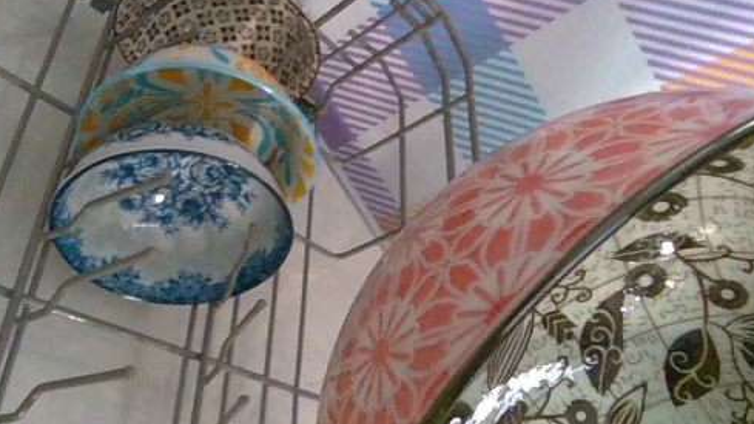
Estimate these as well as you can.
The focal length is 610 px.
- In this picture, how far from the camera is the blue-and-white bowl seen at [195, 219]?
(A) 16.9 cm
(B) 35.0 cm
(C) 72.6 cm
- B
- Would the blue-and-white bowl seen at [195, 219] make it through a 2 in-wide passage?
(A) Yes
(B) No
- B
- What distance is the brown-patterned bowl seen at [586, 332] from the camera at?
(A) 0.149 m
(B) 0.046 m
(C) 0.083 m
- A
